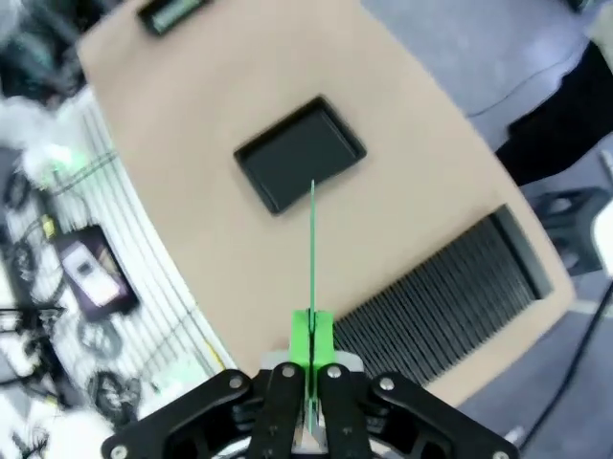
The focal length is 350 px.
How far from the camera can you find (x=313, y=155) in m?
0.59

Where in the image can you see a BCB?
[313,240]

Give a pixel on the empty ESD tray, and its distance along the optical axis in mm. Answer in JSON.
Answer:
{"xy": [299, 154], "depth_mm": 592}

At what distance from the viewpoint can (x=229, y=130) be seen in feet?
2.00

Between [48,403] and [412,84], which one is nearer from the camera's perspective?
[412,84]

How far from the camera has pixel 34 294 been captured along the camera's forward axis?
796 mm

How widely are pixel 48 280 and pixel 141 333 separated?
0.37 m

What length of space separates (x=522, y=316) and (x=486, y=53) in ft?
5.09

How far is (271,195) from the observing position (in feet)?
1.94

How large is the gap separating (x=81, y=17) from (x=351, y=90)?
1.98 m

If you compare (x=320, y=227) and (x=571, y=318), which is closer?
(x=320, y=227)

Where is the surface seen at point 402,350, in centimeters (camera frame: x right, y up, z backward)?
(15.7, -18.3, -52.5)

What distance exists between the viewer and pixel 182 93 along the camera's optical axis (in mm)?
628

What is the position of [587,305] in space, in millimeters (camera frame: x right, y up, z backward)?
(813, -194, -739)

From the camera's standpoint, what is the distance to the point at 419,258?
0.56 m

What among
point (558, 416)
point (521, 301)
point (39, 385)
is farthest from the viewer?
point (558, 416)

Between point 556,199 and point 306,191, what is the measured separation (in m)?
1.33

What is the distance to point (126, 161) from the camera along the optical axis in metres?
0.63

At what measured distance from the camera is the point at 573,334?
4.292 ft
